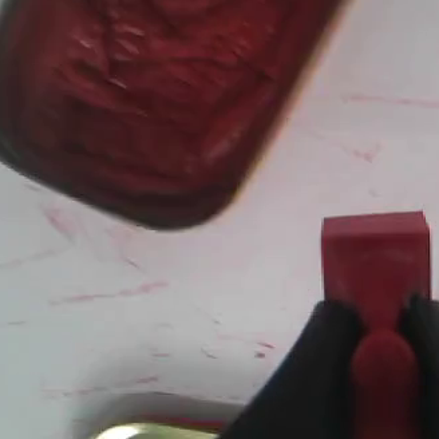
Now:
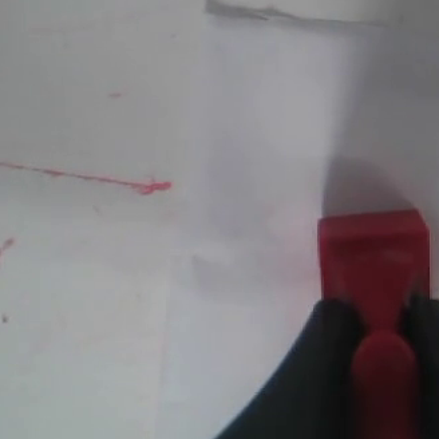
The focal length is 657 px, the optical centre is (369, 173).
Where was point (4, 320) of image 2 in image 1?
[373, 193]
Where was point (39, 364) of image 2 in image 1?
hidden
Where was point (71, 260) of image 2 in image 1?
[411, 155]
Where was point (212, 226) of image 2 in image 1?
out of view
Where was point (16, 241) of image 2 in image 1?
[382, 145]
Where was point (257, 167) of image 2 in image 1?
out of view
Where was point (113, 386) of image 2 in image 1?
[432, 232]
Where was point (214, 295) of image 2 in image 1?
out of view
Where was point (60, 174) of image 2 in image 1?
[408, 104]
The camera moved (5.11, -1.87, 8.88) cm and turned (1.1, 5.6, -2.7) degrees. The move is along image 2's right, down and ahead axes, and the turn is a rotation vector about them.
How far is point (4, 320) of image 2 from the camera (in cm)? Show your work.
Match in image 1: (373, 193)
Lens distortion: too large to triangulate
Depth ≈ 13.1 cm
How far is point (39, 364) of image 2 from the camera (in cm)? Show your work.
Match in image 1: hidden, so can't triangulate
Depth ≈ 13.4 cm
